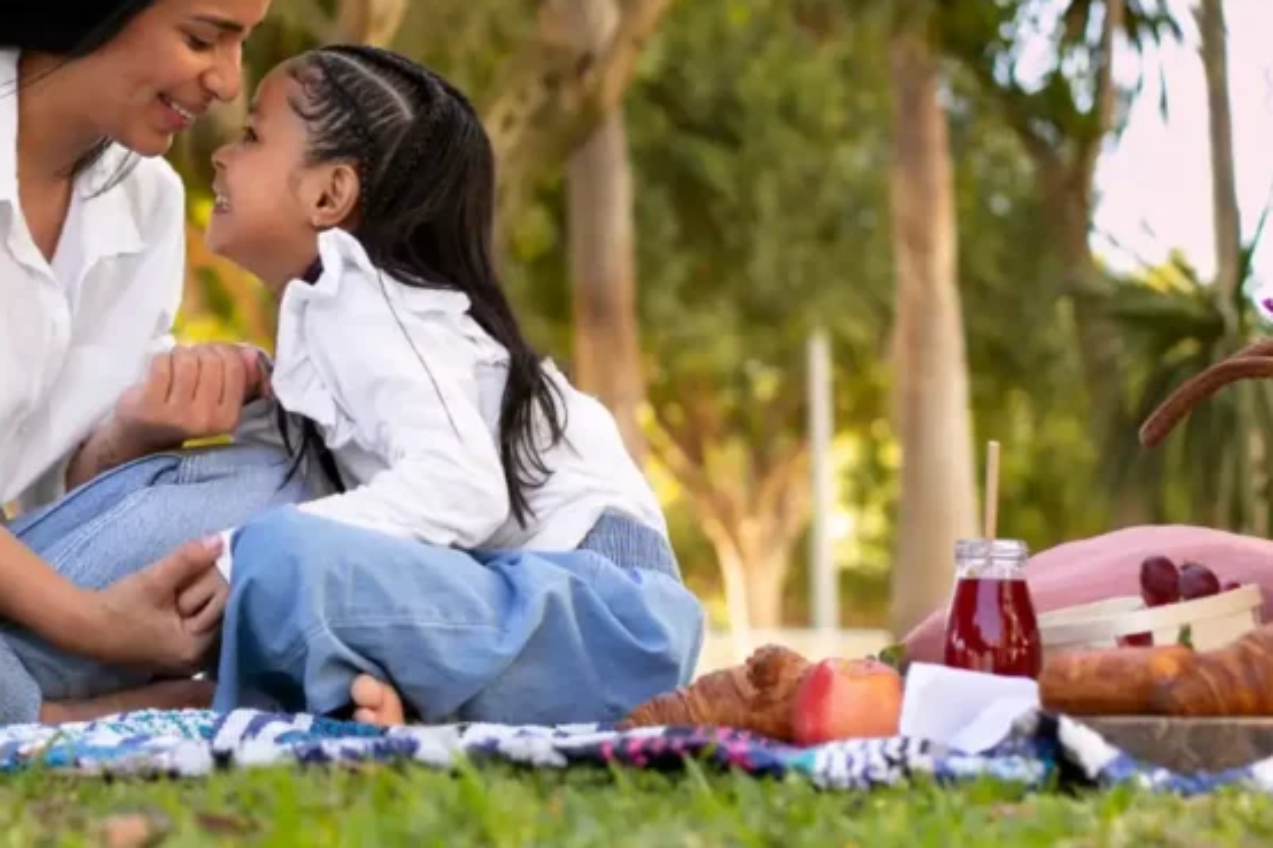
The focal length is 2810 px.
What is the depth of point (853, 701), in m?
3.68
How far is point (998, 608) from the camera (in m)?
3.88
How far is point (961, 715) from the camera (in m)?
3.65
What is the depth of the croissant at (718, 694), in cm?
380.1
